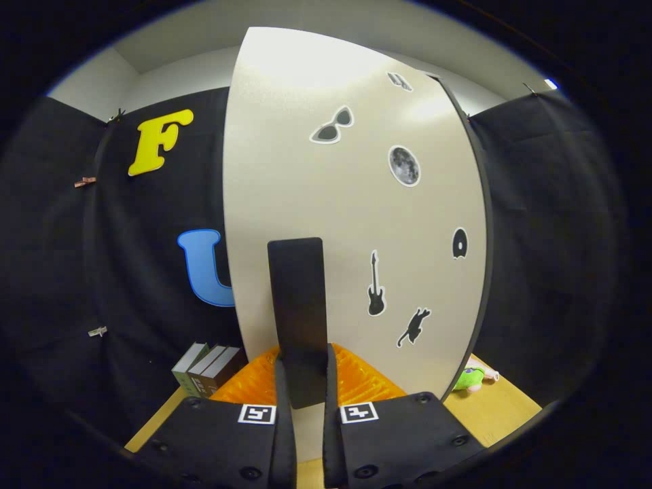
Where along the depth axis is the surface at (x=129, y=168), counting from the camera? 55.0 centimeters.
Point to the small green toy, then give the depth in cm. (x=470, y=378), 41.3 centimeters
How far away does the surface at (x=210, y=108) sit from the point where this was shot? 60.4 centimeters.
